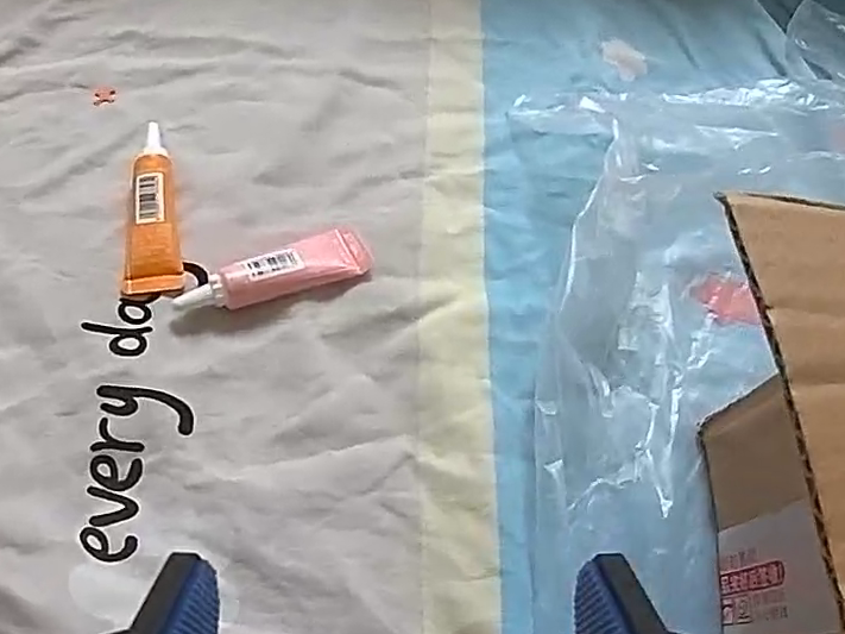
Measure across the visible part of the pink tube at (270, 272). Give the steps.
Physical size ≈ 7.7 cm
Endpoints: (170, 299), (367, 247)
Apparent size = √((367 - 170)² + (299 - 247)²) = 204 px
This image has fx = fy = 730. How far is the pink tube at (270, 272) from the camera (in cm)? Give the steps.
Distance from the camera = focal length × physical size / apparent size = 730 × 7.7 / 204 = 27.6 cm
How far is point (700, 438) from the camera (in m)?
0.268
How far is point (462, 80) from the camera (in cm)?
32.2
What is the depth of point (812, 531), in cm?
19.4
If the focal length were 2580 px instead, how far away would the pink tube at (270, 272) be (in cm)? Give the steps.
Distance from the camera = focal length × physical size / apparent size = 2580 × 7.7 / 204 = 97.4 cm
